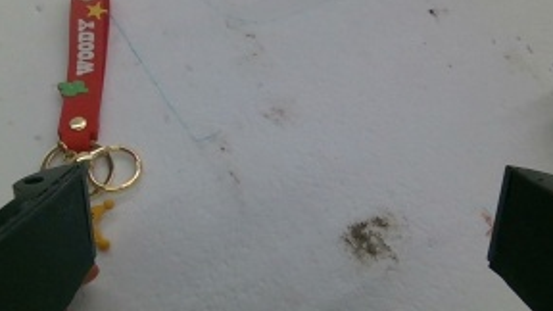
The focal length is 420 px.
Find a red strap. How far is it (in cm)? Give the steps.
Location: (81, 89)
Endpoints: (70, 63), (104, 66)
Span in pixels = √((104 - 70)² + (66 - 63)²) = 34 px
Actual span ≈ 1.7 cm
Distance from the camera = focal length · actual span / span in pixels = 420 · 1.7 / 34 = 21.0 cm
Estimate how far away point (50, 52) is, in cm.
21.7
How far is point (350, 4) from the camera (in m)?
0.25
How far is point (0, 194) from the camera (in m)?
0.17
